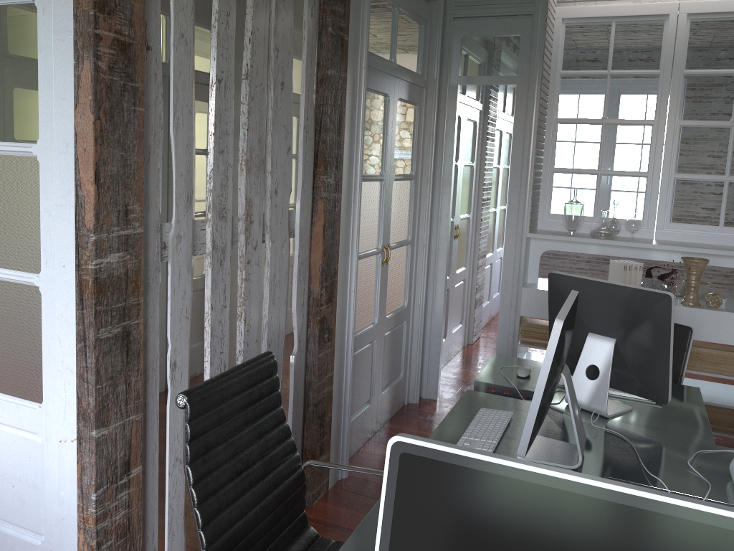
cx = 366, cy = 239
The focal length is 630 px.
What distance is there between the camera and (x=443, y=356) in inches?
199

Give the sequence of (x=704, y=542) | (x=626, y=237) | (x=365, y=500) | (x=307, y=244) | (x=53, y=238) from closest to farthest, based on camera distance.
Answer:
(x=704, y=542), (x=53, y=238), (x=307, y=244), (x=365, y=500), (x=626, y=237)

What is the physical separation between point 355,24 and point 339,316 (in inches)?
53.7

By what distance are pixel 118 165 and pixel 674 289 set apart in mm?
3269

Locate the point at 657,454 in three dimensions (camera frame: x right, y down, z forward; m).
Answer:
(0.93, 0.68, 2.03)

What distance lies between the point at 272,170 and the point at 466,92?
2.97 meters

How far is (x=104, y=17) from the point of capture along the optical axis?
1.58 metres

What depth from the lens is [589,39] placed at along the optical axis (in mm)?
4113

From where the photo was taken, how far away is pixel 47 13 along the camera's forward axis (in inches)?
77.5

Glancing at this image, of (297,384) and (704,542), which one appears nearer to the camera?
(704,542)

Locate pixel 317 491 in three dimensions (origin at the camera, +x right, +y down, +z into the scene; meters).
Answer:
(-0.23, 1.19, 3.01)

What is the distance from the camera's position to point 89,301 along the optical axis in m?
1.64

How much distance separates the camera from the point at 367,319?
3.54m

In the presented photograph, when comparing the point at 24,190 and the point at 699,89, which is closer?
the point at 24,190

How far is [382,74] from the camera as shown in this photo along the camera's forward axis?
337cm

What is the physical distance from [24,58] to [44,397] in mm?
1118

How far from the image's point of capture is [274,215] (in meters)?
2.50

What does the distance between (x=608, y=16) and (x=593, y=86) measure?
0.44 m

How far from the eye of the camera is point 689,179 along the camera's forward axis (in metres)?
3.94

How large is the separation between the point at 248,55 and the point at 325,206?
79 cm

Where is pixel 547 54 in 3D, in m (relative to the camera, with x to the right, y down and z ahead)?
(1.14, -1.17, 4.01)

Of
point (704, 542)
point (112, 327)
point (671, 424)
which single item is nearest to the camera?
point (704, 542)

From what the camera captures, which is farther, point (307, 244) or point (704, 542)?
point (307, 244)
